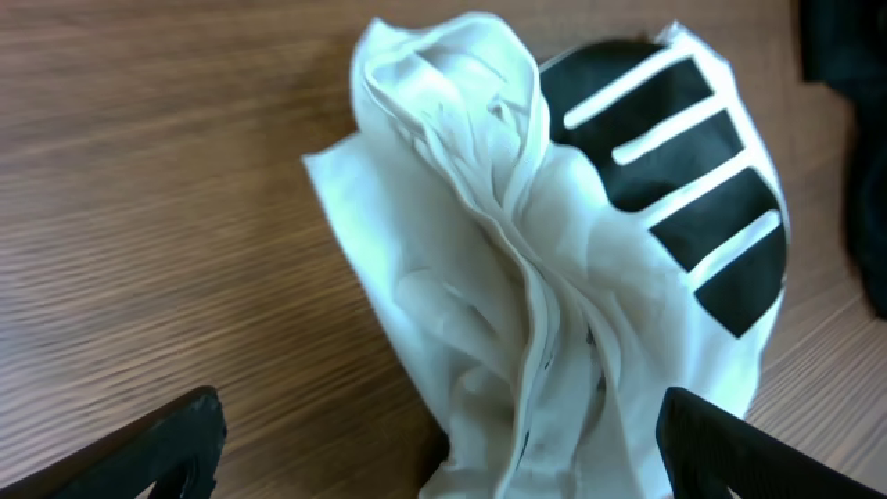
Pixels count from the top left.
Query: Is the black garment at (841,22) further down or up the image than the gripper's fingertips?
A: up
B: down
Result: A: up
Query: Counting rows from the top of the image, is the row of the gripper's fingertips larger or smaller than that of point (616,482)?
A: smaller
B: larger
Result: A: smaller
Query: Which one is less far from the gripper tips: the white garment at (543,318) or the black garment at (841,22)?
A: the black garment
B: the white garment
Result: B: the white garment
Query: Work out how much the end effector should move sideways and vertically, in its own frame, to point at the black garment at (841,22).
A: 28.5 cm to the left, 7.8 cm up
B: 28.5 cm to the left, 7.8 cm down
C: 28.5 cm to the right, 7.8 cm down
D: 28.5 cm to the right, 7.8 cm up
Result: D: 28.5 cm to the right, 7.8 cm up
